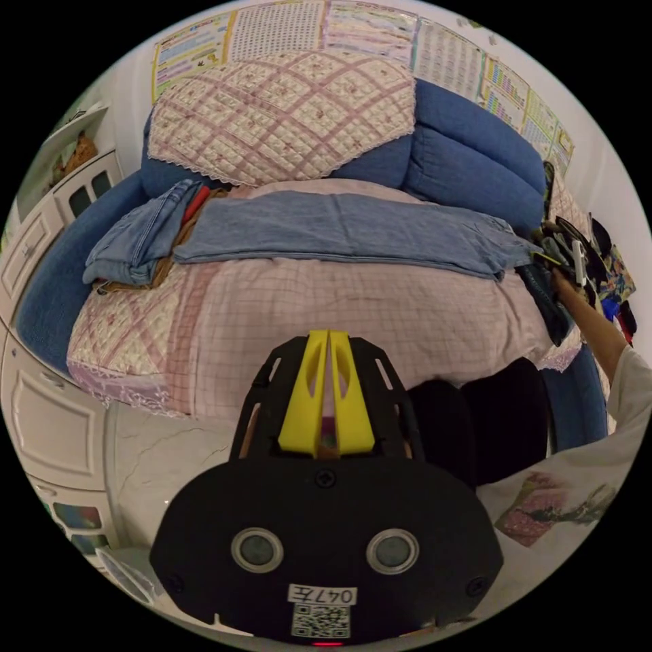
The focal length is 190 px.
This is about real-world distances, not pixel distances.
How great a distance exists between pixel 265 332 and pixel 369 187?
74.69 inches

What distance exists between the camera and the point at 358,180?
164.6 centimetres

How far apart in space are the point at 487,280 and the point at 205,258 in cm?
197.6

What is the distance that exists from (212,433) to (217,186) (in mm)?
2970

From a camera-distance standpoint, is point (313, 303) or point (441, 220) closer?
point (313, 303)

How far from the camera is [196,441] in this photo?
1928 mm

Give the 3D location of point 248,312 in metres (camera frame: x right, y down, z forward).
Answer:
(-0.379, -0.096, 0.819)

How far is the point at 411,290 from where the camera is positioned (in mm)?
980

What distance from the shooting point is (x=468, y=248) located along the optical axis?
1.296 metres

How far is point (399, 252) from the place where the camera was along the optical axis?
1.124 metres

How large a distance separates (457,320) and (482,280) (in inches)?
23.14

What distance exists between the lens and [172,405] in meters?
0.641

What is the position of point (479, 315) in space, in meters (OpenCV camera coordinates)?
(0.919, -0.112, 0.960)

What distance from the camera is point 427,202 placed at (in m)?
1.811

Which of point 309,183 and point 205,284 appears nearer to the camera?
point 205,284

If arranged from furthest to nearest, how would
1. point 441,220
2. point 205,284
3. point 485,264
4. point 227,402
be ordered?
point 441,220, point 485,264, point 205,284, point 227,402

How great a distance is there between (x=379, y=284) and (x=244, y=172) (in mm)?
1848

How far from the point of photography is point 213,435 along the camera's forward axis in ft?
6.634

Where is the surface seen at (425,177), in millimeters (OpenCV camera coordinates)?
(1105, -1822, 1614)

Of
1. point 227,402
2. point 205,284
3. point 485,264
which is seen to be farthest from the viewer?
point 485,264

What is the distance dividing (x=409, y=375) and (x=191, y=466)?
112.47 inches

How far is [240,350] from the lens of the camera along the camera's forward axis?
2.430 ft
